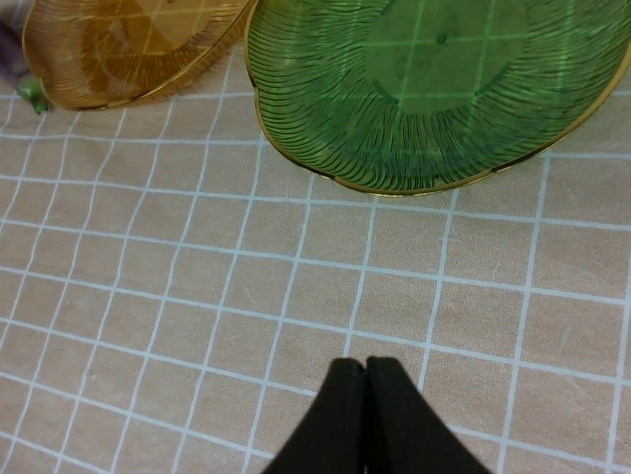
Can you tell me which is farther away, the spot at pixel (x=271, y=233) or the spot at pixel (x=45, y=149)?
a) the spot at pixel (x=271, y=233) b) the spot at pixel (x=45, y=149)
b
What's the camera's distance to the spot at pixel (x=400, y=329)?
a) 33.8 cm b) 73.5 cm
a
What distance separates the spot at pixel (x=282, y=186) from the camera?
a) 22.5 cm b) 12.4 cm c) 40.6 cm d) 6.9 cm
c
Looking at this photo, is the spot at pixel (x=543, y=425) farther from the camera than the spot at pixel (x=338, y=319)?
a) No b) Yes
a
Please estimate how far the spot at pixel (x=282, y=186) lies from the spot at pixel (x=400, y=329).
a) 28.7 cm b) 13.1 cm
b
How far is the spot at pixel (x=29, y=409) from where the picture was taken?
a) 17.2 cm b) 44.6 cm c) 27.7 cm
b
